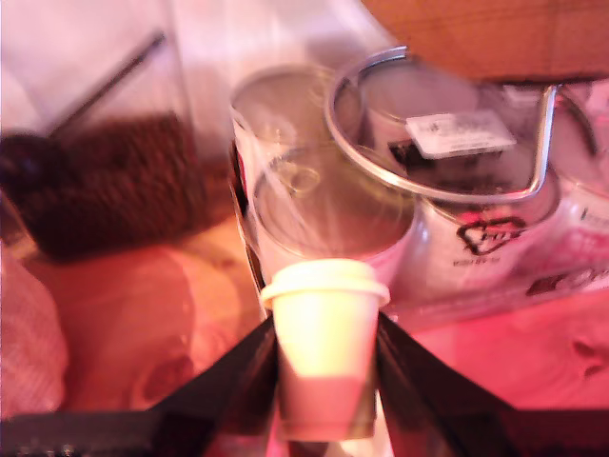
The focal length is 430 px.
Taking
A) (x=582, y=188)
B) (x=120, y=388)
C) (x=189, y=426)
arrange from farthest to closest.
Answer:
(x=120, y=388) > (x=582, y=188) > (x=189, y=426)

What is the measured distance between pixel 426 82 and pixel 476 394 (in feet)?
1.030

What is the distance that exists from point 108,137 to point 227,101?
0.376 feet

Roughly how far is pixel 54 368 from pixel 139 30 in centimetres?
25.6

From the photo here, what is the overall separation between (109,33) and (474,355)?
1.230 ft

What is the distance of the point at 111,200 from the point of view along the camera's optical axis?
1.078ft

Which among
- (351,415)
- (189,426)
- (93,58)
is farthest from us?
(93,58)

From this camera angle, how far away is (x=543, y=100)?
0.240 metres

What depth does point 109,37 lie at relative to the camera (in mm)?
338

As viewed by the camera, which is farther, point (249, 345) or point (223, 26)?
point (223, 26)

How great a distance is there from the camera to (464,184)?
272 millimetres

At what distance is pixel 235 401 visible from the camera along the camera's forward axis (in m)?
0.082

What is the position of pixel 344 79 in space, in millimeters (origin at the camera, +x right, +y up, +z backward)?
(30, 121, -340)

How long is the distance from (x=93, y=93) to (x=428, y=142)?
26.0 cm

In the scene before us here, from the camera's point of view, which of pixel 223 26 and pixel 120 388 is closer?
pixel 120 388

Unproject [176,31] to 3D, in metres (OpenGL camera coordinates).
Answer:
(-0.107, 0.164, -0.353)

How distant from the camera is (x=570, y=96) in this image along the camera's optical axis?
1.099 ft

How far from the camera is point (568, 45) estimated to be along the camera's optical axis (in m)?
0.171

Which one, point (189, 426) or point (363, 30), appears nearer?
point (189, 426)

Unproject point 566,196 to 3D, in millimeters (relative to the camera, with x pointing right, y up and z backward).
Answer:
(170, 23, -284)

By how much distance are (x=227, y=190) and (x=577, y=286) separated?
31.7cm

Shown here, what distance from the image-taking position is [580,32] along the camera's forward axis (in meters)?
0.164

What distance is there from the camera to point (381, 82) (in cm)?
34.7
